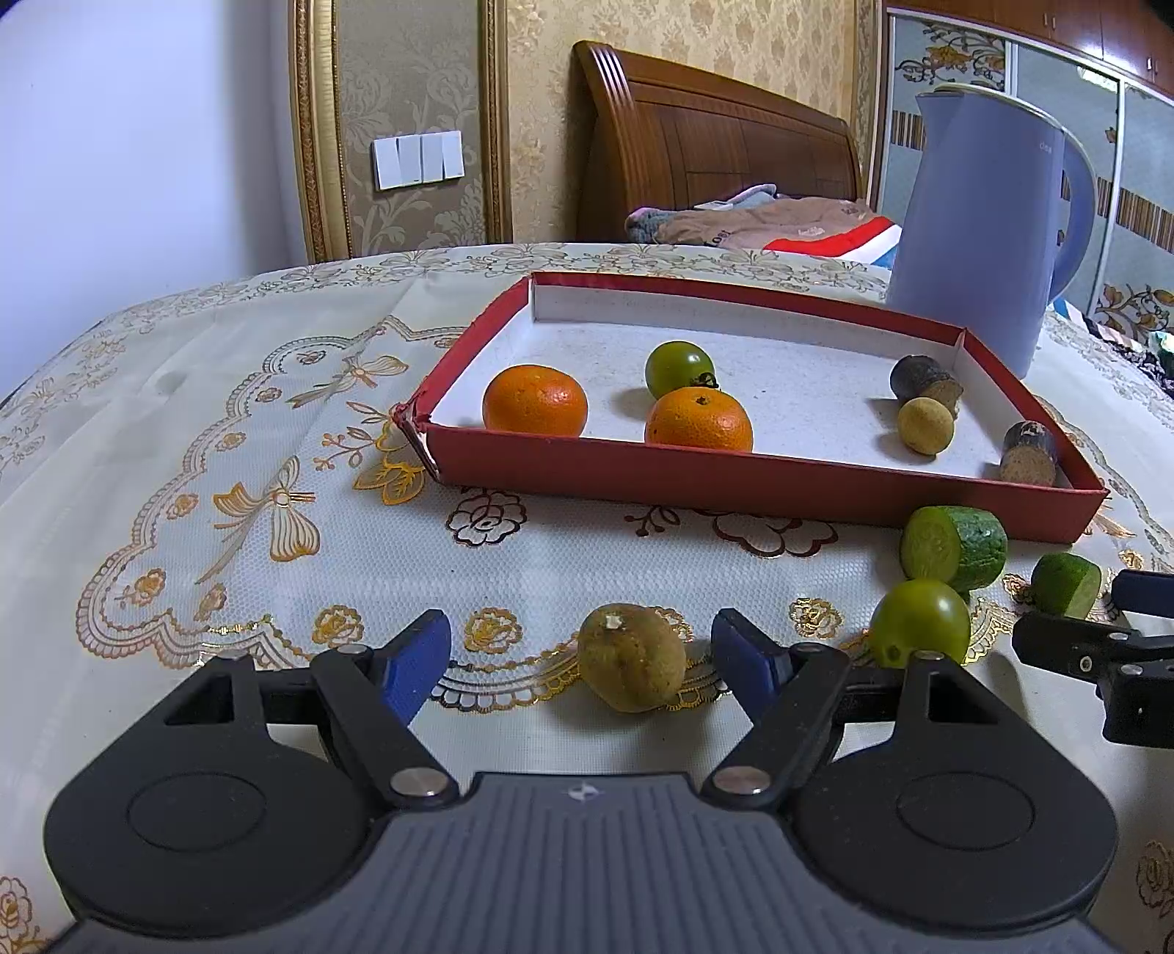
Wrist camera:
If you sort the brownish-yellow fruit at pixel (x=629, y=654) and the green tomato at pixel (x=923, y=614) by x ascending, which is at index 0, the brownish-yellow fruit at pixel (x=629, y=654) or the green tomato at pixel (x=923, y=614)?
(1) the brownish-yellow fruit (2) the green tomato
Answer:
1
Suppose a toy car drives from the cream embroidered cloth at pixel (x=210, y=481) straight to the photo's left side. Does it have to cross the middle of the photo?
(1) yes (2) no
Answer:
2
